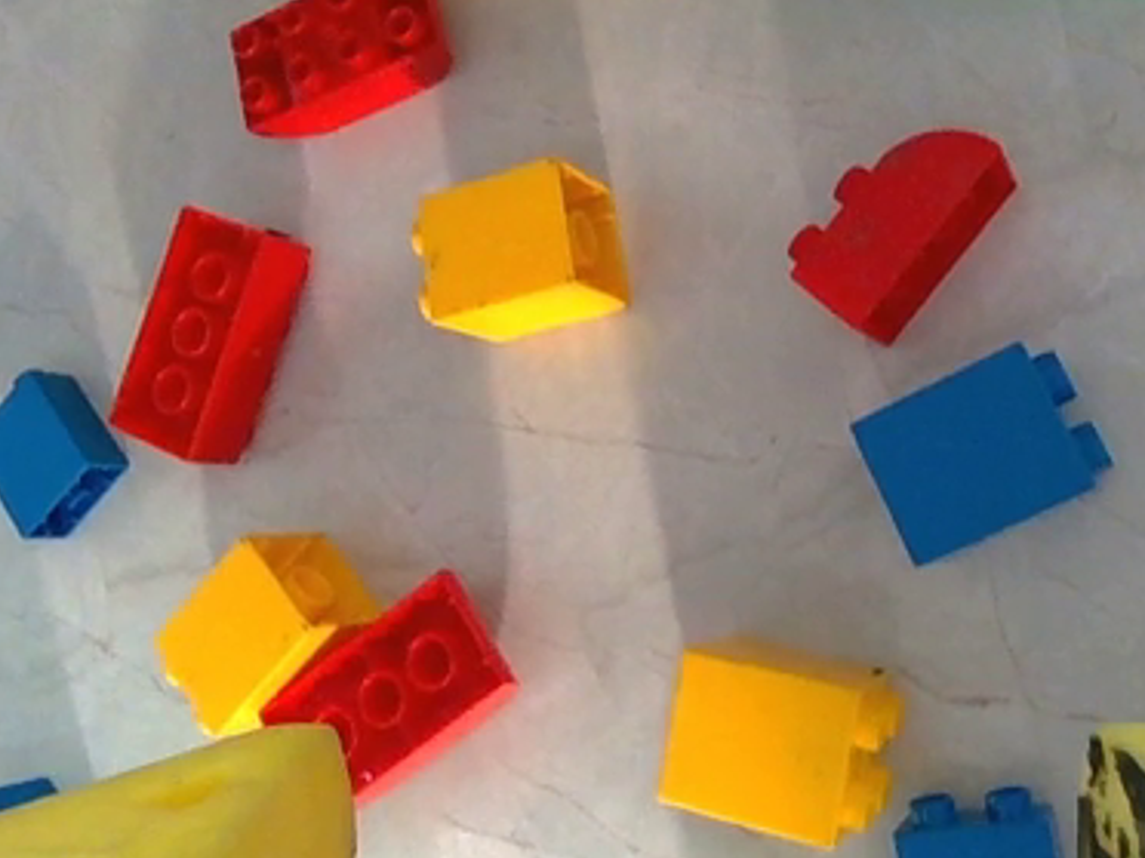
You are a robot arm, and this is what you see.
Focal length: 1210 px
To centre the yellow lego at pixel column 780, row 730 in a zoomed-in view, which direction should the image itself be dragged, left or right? Left
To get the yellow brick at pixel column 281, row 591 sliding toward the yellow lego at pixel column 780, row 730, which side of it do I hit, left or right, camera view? Left
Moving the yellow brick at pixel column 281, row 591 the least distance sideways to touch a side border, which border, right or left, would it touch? Left
